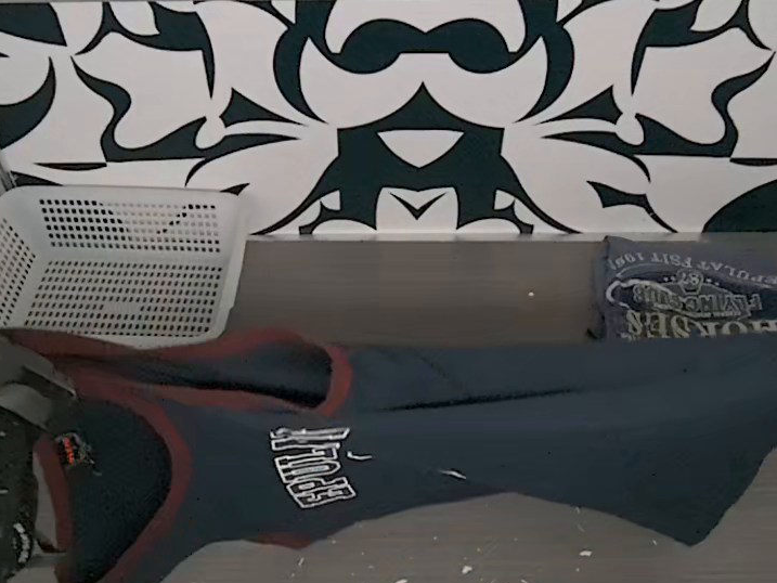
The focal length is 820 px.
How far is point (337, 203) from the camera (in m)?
1.235
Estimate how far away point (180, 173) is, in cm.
118.6
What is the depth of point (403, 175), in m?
1.191
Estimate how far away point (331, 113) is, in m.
1.119
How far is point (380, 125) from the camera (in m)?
1.133
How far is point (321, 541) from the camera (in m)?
0.931
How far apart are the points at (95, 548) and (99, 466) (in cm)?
7.6
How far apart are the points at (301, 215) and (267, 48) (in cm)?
28.5
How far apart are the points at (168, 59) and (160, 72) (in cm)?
2.2
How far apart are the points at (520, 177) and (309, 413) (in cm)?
72.8
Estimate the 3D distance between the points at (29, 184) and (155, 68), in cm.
27.3
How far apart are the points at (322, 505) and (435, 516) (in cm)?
16.8
